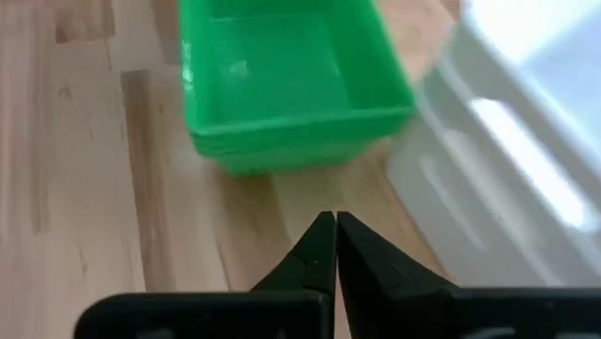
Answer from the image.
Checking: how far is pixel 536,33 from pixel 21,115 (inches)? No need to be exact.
14 inches
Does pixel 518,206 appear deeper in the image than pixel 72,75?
no
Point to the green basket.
281,81
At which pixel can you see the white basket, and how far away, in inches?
519,161, 4 inches
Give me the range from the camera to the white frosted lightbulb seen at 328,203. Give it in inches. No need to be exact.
white frosted lightbulb not found
